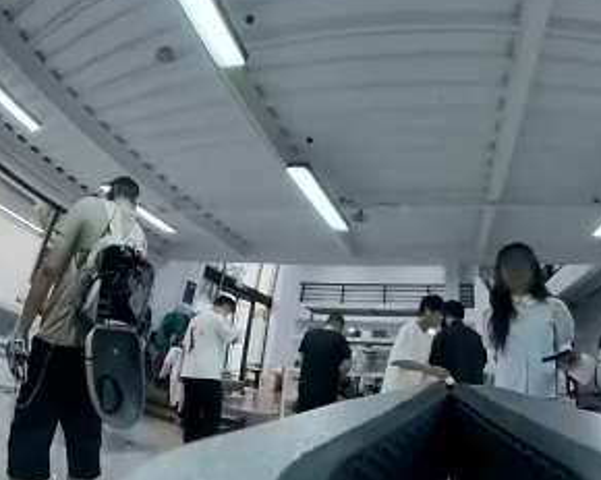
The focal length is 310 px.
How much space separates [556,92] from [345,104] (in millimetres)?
1627

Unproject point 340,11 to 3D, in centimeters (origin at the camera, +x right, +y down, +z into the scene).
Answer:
(12.9, -137.1, 168.1)

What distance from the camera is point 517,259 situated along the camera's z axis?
1.208m

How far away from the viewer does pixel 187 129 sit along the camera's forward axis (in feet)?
10.324

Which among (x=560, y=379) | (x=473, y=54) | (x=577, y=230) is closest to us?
(x=560, y=379)

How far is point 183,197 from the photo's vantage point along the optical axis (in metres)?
4.549

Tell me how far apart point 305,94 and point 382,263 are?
314.2cm

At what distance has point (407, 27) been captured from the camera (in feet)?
5.339

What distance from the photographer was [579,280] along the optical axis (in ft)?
11.532

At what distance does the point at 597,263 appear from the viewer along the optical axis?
10.004 feet

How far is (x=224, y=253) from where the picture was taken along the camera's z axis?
5.917m

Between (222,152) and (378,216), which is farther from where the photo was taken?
(378,216)

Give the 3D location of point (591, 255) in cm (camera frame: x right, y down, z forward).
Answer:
(404.8, 26.4, 312.7)

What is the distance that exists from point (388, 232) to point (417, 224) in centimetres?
50.3

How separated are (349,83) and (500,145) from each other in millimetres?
1304

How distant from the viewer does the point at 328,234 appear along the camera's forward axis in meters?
4.814

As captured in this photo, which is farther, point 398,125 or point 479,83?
point 398,125

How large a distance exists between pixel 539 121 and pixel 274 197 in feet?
10.089

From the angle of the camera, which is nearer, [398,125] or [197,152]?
[398,125]

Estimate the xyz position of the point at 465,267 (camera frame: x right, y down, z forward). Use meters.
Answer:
(2.420, 0.449, 4.255)

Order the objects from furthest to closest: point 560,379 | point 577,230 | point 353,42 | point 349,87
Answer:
point 577,230
point 349,87
point 353,42
point 560,379

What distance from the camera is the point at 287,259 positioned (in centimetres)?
542.6

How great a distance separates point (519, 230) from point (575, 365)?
10.755ft
